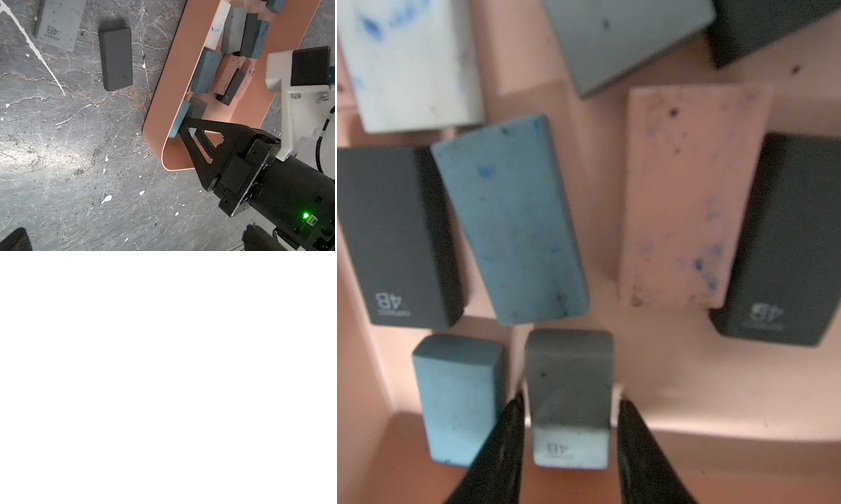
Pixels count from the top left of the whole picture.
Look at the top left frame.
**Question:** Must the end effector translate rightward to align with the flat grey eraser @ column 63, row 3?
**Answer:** No

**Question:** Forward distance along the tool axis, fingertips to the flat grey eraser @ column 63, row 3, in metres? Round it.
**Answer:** 0.09 metres

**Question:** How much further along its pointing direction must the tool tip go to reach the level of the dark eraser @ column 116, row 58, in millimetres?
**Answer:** 114 millimetres

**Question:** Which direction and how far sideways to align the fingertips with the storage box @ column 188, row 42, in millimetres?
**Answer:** Right 44 millimetres

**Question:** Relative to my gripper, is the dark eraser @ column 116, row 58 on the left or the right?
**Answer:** Left

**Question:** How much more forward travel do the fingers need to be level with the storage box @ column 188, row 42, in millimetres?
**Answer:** 137 millimetres

